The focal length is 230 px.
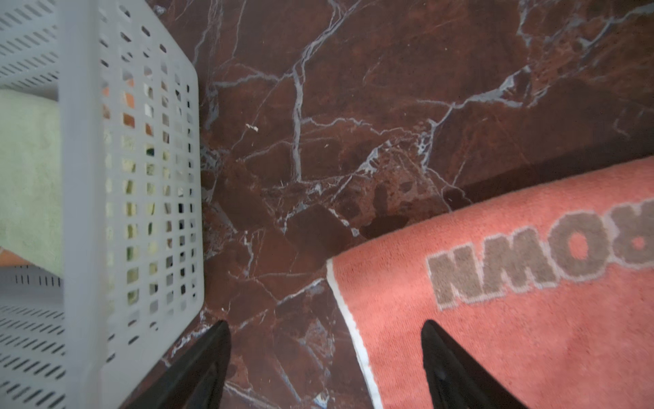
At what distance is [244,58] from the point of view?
0.612 feet

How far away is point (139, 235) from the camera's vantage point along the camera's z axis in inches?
4.73

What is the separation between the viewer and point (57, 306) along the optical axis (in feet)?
0.73

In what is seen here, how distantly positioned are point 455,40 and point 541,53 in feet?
0.16

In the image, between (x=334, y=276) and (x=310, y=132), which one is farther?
(x=310, y=132)

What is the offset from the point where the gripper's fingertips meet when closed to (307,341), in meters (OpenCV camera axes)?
(-0.013, 0.047, 0.080)

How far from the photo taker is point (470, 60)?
147mm

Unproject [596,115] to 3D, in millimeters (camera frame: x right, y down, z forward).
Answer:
(156, -47, 132)

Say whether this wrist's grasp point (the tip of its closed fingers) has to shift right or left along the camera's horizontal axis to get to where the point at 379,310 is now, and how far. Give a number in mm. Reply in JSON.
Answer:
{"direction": "right", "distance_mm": 36}

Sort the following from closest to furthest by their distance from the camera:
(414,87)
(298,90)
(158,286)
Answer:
1. (158,286)
2. (414,87)
3. (298,90)

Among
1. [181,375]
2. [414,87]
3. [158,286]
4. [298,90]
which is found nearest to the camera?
[181,375]

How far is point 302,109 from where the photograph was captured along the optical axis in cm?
17.5

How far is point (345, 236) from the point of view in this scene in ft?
0.55

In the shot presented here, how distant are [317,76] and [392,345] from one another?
186mm

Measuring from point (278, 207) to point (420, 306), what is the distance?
4.71 inches

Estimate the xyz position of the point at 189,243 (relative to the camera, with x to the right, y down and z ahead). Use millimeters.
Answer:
(-99, 27, 167)

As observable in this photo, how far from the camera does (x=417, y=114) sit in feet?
0.51

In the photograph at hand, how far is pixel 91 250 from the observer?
84 millimetres

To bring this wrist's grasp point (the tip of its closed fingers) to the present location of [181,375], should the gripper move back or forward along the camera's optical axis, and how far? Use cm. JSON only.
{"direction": "back", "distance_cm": 2.8}

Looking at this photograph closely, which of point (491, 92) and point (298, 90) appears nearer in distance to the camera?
point (491, 92)

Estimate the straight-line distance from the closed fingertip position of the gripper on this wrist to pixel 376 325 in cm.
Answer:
7.3

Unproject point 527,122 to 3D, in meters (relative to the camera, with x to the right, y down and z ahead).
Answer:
(0.123, -0.046, 0.140)

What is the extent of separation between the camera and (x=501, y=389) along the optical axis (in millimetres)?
61

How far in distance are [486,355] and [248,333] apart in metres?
0.17

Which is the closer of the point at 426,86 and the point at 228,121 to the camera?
the point at 426,86

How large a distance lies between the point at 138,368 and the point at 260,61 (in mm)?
203

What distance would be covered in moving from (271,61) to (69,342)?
0.615ft
